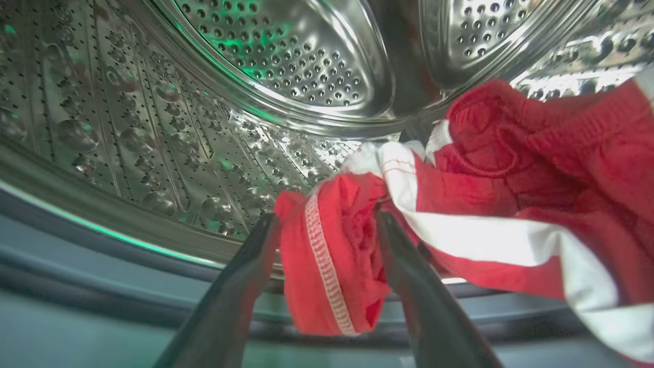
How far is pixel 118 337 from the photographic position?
3.78 inches

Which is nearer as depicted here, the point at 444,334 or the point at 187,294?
the point at 444,334

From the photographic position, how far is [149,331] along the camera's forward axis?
102mm

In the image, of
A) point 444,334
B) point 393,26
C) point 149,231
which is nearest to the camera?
point 444,334

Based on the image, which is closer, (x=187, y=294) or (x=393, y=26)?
(x=187, y=294)

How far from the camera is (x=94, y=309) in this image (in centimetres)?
9.8

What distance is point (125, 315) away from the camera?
0.334 ft

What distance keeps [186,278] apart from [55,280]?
0.164ft

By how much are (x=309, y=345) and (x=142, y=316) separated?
75mm

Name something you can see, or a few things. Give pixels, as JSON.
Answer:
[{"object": "red clothes", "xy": [337, 266]}, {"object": "steel drum", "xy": [281, 61]}]

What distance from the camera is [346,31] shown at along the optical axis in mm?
289

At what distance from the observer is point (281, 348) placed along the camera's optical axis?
0.115 meters

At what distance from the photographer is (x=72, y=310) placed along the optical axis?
0.093 m

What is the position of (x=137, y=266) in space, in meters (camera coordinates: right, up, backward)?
(-0.091, -0.032, -0.116)

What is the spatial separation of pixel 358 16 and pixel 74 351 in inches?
13.76

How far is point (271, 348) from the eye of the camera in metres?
0.114

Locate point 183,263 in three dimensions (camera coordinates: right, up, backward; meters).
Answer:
(-0.075, -0.034, -0.128)
